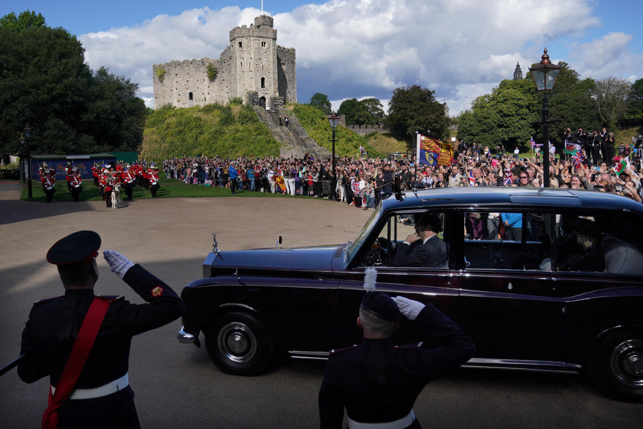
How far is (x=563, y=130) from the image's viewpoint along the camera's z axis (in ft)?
229

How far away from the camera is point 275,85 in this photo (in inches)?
3034

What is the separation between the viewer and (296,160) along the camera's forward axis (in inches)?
1316

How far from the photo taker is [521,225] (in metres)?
5.64

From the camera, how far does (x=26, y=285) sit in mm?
9812

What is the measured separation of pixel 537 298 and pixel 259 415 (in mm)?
2894

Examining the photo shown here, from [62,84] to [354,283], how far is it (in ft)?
166

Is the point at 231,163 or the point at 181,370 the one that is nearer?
the point at 181,370

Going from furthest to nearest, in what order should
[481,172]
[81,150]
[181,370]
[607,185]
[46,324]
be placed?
1. [81,150]
2. [481,172]
3. [607,185]
4. [181,370]
5. [46,324]

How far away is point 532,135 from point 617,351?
76668 millimetres

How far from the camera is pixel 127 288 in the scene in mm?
9398

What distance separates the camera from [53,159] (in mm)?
37750

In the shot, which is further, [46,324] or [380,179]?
[380,179]

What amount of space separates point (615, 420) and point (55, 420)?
15.0 ft

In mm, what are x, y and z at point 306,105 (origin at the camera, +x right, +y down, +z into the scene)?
(-2253, -16118, 76500)

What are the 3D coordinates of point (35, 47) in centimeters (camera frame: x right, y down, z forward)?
(-2698, -1577, 4891)

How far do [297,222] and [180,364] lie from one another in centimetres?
1163

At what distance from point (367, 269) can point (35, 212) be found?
2195 centimetres

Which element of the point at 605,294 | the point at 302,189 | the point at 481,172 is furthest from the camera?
the point at 302,189

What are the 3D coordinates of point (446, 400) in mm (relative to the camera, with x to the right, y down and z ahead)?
(1237, 1839, 5129)

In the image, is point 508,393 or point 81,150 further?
point 81,150

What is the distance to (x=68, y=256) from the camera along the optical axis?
9.10 ft

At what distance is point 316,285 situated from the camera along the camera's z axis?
539 centimetres
